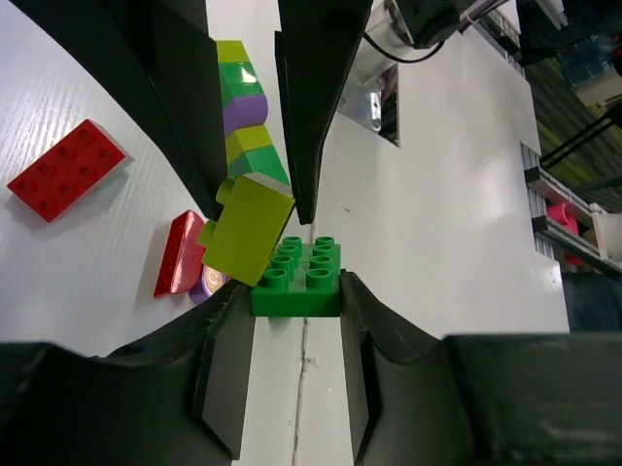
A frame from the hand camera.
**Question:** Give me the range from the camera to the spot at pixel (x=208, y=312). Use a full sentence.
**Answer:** The camera sees the spot at pixel (x=208, y=312) at a depth of 0.102m.

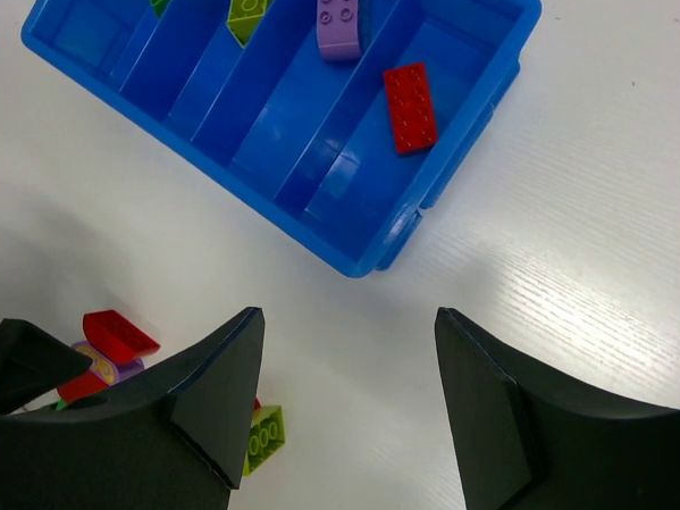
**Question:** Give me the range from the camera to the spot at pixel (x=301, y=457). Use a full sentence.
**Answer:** The camera sees the spot at pixel (x=301, y=457) at a depth of 0.368m.

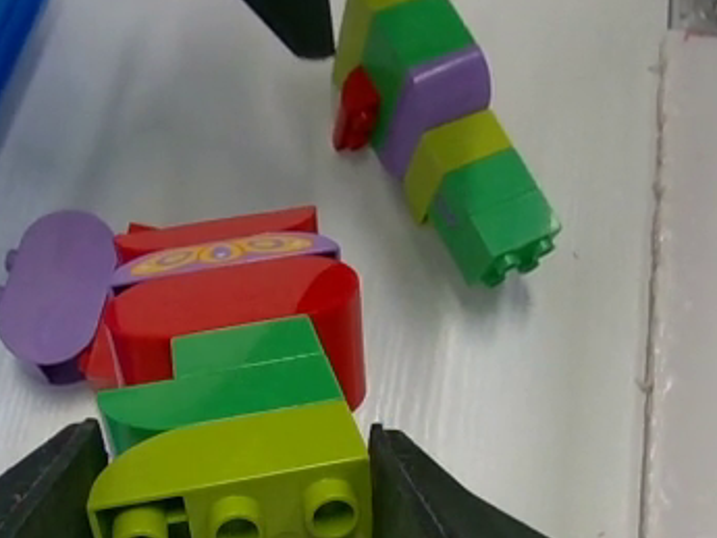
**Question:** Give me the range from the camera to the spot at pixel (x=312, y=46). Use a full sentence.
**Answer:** The camera sees the spot at pixel (x=312, y=46) at a depth of 0.274m.

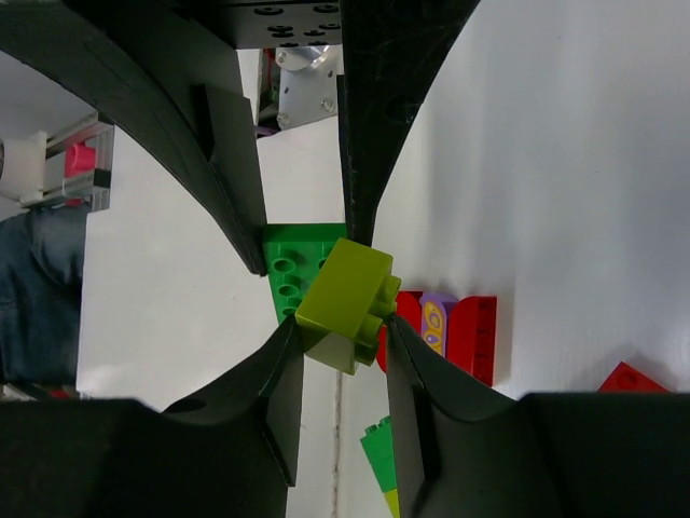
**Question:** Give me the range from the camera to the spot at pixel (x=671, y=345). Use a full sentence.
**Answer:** The camera sees the spot at pixel (x=671, y=345) at a depth of 0.230m.

